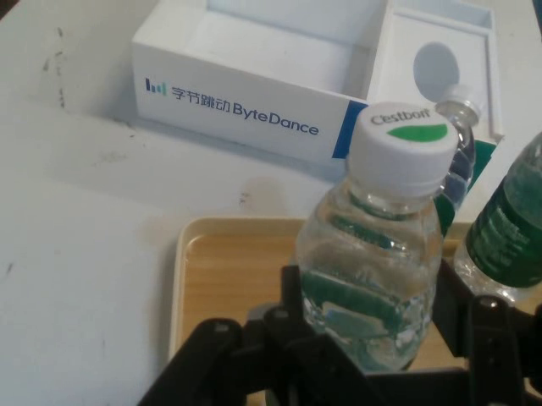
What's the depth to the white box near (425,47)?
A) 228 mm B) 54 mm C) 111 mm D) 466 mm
D
